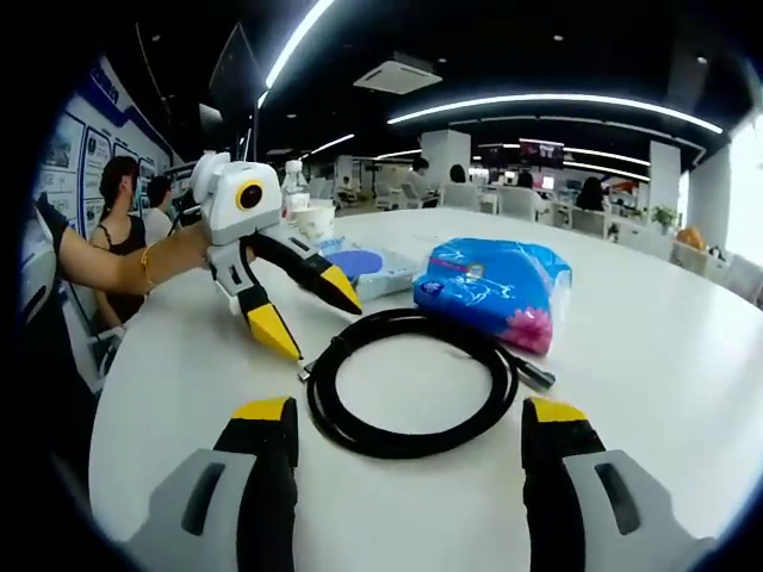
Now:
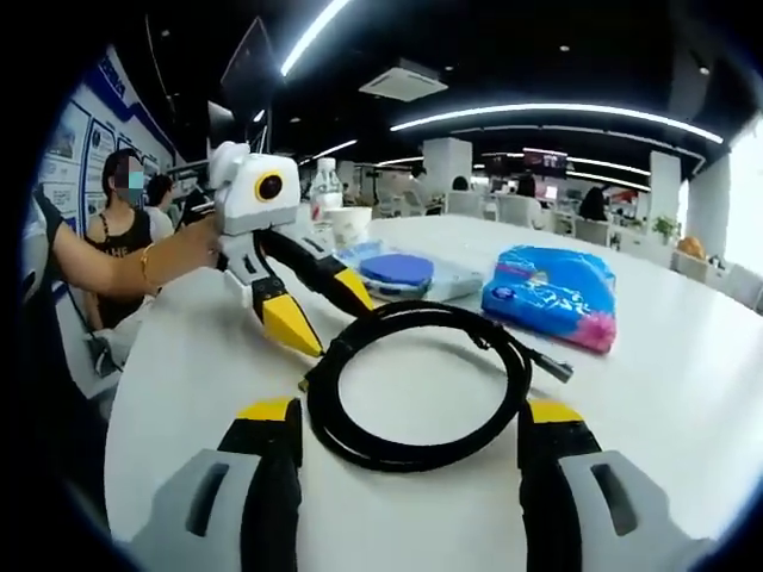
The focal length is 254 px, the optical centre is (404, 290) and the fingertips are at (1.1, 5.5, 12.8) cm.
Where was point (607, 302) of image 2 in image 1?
[544, 298]
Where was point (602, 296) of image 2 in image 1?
[539, 291]
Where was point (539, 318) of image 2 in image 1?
[467, 315]
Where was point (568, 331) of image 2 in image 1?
[498, 329]
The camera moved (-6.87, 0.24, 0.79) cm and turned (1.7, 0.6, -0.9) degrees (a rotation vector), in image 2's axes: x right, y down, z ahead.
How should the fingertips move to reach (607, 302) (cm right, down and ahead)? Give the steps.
In image 1: (544, 298)
Lens distortion: too large to triangulate
Estimated depth ≈ 16.8 cm
Right of the camera ≈ 17.5 cm
Down from the camera ≈ 1.1 cm
From the fingertips = (right, down, depth) − fingertips = (17.5, 1.1, 16.8) − (1.1, 5.5, 12.8) = (16.4, -4.4, 4.0) cm
Between the fingers? no
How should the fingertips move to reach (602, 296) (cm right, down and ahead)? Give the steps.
In image 1: (539, 291)
Lens distortion: too large to triangulate
Estimated depth ≈ 17.2 cm
Right of the camera ≈ 17.2 cm
Down from the camera ≈ 0.5 cm
From the fingertips = (right, down, depth) − fingertips = (17.2, 0.5, 17.2) − (1.1, 5.5, 12.8) = (16.1, -5.0, 4.4) cm
Between the fingers? no
